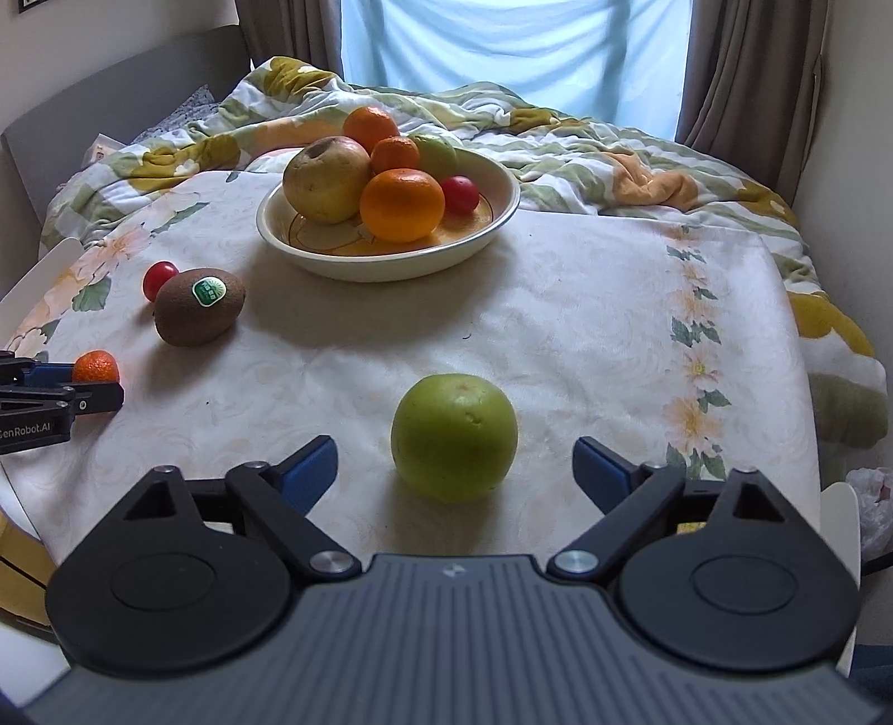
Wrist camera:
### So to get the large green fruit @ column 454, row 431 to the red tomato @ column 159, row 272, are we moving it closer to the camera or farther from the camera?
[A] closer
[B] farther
B

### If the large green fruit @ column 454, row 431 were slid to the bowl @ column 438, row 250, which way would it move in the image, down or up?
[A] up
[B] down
A

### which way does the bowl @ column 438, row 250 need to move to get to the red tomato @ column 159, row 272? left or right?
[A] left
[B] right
A

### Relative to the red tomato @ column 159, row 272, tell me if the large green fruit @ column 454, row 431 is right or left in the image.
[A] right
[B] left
A

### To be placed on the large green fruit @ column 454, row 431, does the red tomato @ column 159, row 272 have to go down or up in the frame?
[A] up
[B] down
B

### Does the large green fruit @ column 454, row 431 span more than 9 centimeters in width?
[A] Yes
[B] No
B

